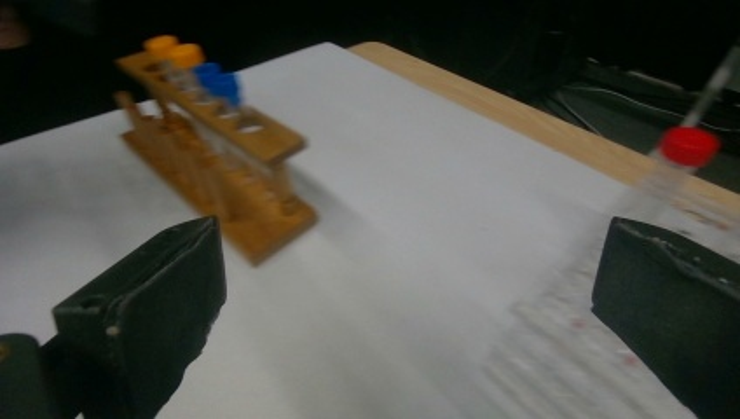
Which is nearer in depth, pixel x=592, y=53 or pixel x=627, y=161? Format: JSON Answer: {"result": "pixel x=627, y=161"}
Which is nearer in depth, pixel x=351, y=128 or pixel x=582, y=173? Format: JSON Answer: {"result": "pixel x=582, y=173"}
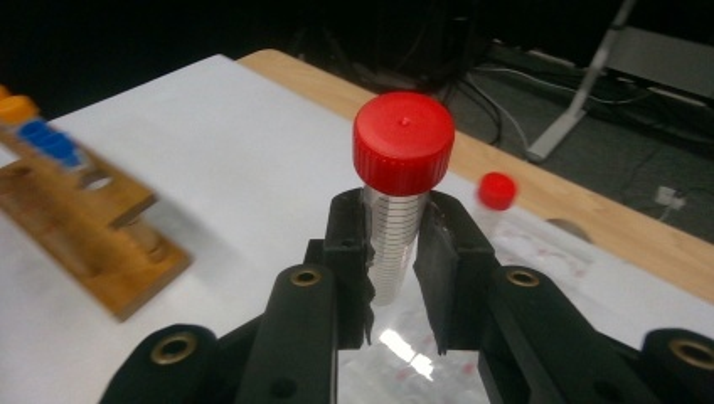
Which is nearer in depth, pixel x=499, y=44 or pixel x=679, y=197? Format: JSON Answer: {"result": "pixel x=679, y=197"}
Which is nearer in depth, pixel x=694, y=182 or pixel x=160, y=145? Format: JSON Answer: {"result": "pixel x=160, y=145"}
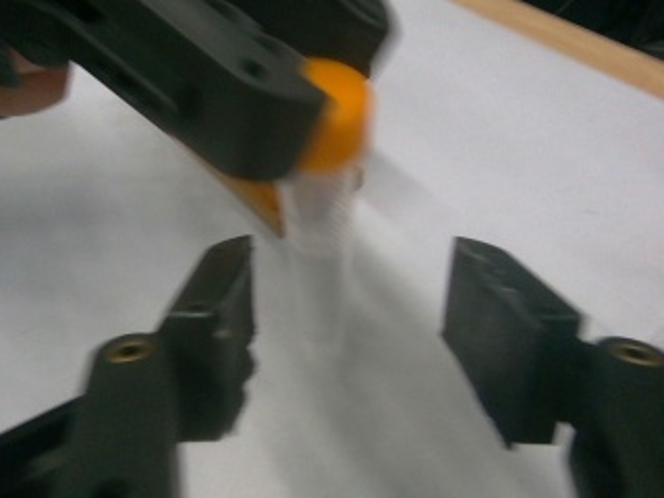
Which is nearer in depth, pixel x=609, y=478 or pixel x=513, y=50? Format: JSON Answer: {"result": "pixel x=609, y=478"}
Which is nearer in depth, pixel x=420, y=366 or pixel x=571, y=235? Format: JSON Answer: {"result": "pixel x=420, y=366"}
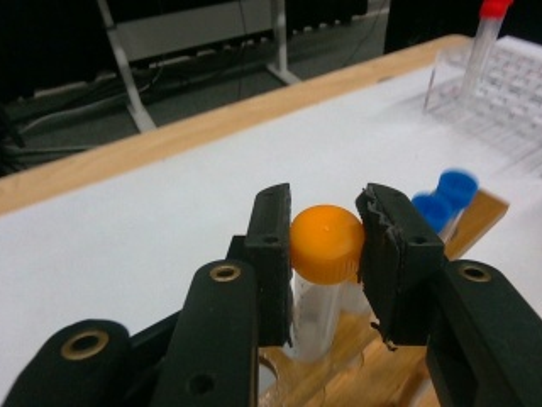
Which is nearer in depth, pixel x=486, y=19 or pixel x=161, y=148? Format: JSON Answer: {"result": "pixel x=486, y=19"}
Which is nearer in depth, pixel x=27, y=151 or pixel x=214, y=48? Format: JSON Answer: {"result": "pixel x=27, y=151"}
